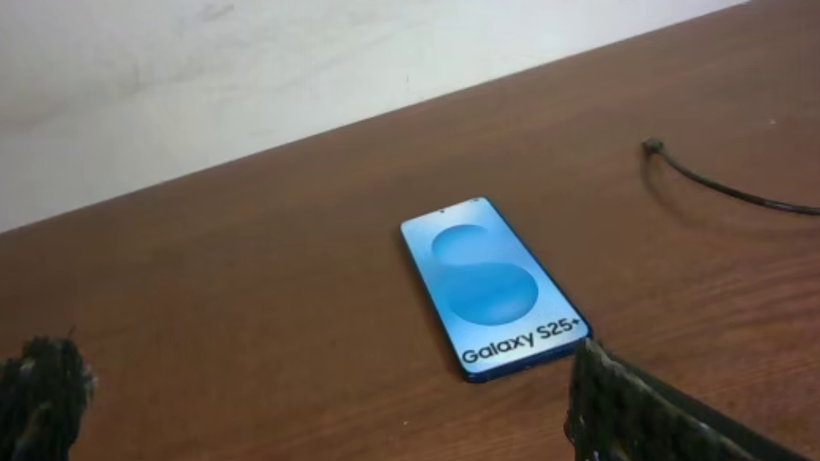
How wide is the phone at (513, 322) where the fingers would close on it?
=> 7.4 cm
